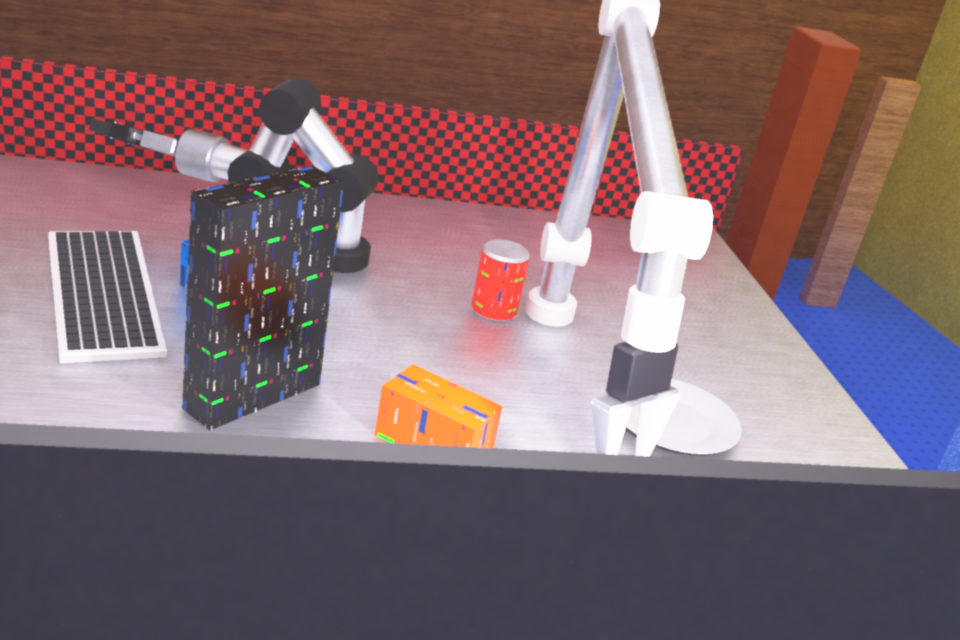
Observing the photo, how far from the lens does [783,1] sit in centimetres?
385.7

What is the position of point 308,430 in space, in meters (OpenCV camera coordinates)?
(-0.212, 0.137, 1.267)

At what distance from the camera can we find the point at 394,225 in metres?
1.845

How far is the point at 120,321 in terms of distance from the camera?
4.520ft

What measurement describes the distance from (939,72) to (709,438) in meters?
3.317

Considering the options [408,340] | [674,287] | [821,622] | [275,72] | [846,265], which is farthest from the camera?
[846,265]

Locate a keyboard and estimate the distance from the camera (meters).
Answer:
[103, 298], 1.421 meters

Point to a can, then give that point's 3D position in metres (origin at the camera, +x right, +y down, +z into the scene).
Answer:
[500, 280], at (0.031, -0.060, 1.557)

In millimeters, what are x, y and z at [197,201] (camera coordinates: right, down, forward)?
(-308, -129, 1119)

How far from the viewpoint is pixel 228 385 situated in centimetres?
122.1

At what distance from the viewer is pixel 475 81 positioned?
3.650 meters

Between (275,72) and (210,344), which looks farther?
(275,72)

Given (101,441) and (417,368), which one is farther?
(417,368)

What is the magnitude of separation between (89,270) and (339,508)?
97.6 cm

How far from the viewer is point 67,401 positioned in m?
1.234

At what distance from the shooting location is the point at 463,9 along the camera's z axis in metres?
3.503

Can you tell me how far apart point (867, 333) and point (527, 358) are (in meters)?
2.854

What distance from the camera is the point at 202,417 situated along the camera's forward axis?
1.234 meters

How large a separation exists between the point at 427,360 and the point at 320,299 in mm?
233
